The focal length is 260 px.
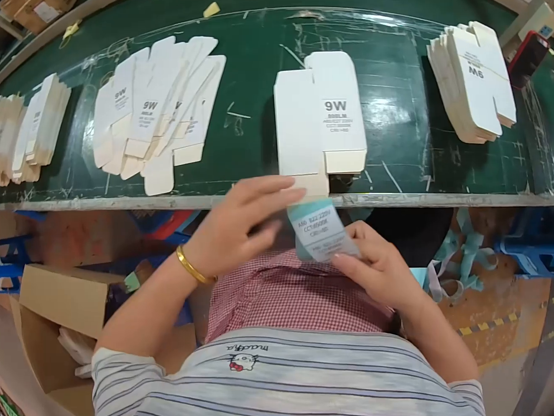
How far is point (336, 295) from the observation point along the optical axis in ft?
1.076

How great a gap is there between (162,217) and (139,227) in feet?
0.260

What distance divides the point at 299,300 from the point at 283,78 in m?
0.320

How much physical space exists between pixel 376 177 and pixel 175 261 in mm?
310

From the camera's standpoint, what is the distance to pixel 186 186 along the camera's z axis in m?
0.403

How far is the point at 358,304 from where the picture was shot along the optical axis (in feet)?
1.030

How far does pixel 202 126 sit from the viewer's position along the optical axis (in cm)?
40.8

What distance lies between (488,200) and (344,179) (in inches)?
11.30

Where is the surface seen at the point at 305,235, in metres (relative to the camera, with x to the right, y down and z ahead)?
(0.031, 0.030, 0.276)

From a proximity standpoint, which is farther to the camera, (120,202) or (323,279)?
(120,202)

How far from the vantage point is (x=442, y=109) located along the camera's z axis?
37.4 cm

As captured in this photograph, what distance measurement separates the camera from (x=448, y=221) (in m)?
0.489

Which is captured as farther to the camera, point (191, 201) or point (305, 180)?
point (191, 201)

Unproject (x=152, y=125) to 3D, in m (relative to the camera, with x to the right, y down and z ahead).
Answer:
(-0.223, -0.147, 0.405)

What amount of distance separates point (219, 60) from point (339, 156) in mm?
294

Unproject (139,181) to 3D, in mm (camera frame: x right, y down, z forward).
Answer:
(-246, -47, 411)

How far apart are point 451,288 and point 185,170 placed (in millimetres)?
1253

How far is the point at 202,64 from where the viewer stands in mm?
417

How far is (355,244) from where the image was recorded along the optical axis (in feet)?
0.896

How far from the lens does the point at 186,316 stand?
1066 mm

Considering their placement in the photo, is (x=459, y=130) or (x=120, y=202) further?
(x=120, y=202)
